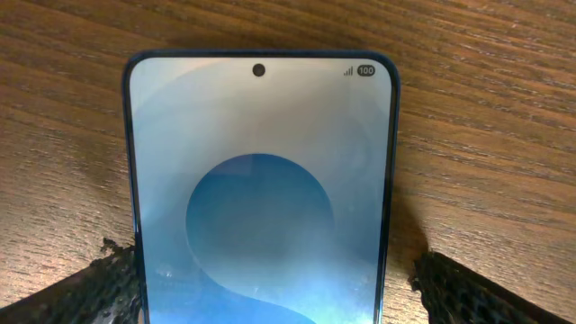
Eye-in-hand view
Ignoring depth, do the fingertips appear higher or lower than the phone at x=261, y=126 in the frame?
lower
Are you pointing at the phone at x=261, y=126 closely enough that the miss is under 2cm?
no
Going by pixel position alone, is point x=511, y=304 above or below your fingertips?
below
